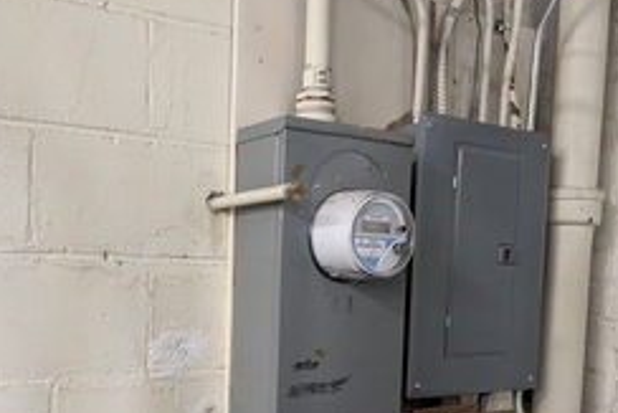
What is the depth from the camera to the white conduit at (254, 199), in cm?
110.5
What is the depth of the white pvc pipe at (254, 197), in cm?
110.5
